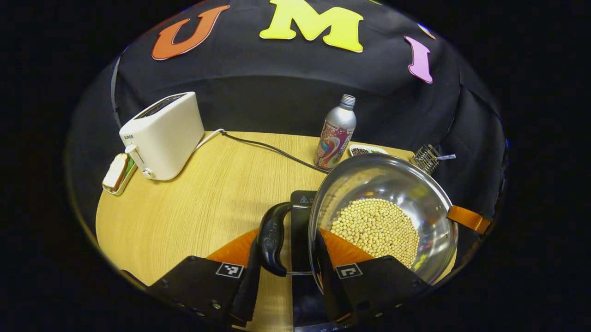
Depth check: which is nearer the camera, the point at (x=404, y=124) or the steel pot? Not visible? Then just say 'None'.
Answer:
It looks like the steel pot is nearer.
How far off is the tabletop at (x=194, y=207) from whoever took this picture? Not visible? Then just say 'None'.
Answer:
Somewhere near 0.217 metres.
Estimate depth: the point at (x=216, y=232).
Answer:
Estimated at 0.193 metres.
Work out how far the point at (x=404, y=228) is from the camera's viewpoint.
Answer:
It's about 0.173 metres away.
